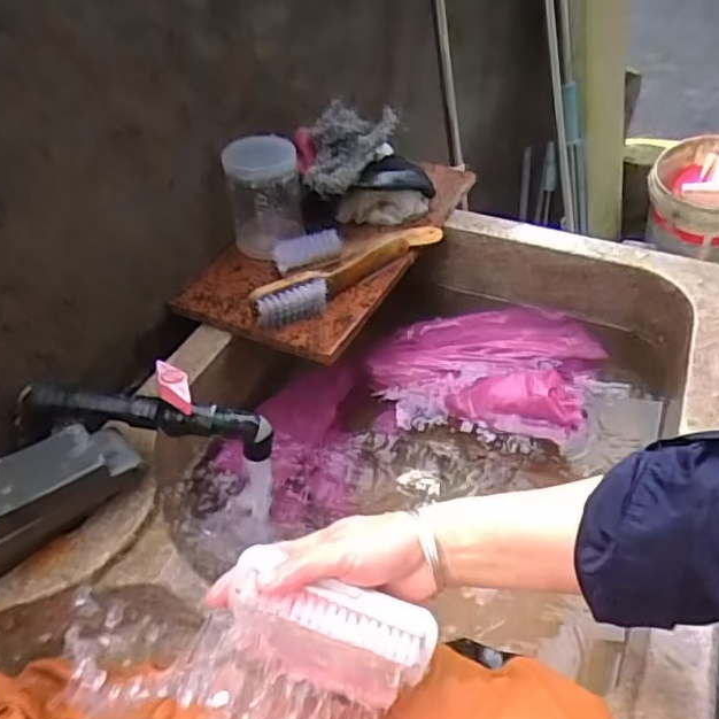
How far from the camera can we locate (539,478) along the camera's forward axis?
2.222 feet

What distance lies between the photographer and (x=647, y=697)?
1.472ft

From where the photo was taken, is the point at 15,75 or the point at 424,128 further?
the point at 424,128

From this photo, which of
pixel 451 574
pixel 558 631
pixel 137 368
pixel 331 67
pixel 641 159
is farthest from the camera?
pixel 641 159

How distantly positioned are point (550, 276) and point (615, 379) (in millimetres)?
152

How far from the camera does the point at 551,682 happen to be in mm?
468

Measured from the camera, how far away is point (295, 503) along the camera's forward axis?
2.229 feet

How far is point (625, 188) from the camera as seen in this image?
5.609 ft

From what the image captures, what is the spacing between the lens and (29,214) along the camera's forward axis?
0.542 metres

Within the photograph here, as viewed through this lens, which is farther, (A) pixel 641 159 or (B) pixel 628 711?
(A) pixel 641 159

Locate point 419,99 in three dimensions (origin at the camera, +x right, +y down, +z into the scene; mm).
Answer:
(107, -461, 1201)

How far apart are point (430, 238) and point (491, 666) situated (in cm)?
48.8

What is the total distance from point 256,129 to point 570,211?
1.092 m

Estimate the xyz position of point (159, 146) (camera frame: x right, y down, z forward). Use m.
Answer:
(-0.197, -0.210, 0.673)

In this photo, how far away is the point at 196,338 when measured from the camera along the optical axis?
28.67 inches

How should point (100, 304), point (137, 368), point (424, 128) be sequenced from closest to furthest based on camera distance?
point (100, 304) < point (137, 368) < point (424, 128)

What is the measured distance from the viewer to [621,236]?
5.872ft

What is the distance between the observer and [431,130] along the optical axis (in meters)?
1.284

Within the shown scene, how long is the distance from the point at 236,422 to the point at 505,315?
435 millimetres

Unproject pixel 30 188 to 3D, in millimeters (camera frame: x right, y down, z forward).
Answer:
(-256, -133, 533)

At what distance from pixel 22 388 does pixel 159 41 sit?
34.8 centimetres

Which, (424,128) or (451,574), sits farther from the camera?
(424,128)

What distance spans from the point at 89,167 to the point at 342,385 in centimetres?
36.5
